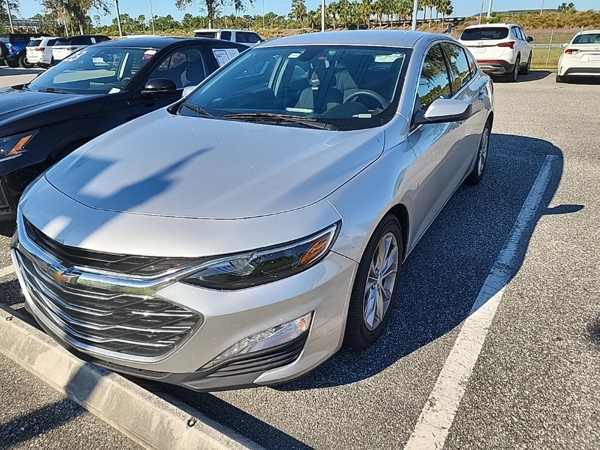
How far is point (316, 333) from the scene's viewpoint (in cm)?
202

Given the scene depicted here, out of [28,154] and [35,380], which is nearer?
[35,380]

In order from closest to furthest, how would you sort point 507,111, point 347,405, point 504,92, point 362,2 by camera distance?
point 347,405
point 507,111
point 504,92
point 362,2

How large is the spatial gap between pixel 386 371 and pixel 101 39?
962 inches

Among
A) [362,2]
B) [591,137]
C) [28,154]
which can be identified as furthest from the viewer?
[362,2]

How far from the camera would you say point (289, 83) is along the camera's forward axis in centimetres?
333

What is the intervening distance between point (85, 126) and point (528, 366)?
3.89m

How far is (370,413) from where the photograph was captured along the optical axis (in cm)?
218

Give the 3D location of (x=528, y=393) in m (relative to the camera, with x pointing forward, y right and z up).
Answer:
(2.27, 1.12, -0.82)

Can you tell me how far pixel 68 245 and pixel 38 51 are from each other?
24.1m

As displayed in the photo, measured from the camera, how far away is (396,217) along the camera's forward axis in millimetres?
2602

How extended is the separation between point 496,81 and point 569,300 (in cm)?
1369

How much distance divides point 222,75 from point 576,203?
12.2 ft

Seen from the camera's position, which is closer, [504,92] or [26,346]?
[26,346]

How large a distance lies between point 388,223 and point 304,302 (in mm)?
773

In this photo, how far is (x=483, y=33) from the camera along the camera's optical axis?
1422cm

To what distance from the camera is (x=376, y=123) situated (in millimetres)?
2743

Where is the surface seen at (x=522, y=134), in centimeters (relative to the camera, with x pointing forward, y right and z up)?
(768, 370, 150)

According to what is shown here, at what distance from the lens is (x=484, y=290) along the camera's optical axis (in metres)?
3.18

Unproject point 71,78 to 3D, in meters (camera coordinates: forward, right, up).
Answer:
(4.91, -2.40, 1.54)

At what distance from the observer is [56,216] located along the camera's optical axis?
2.10 metres

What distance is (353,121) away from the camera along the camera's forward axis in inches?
111

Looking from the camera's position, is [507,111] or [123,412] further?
[507,111]
